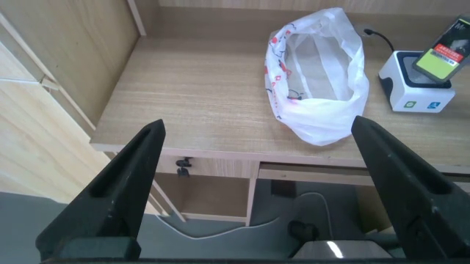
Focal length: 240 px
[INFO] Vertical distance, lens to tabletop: 379mm
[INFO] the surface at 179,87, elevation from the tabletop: 0mm
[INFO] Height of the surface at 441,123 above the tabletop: 0mm
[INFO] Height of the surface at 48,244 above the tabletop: 306mm
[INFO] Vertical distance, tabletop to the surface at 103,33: 77mm
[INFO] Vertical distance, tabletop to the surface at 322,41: 15mm
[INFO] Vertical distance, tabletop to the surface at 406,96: 44mm
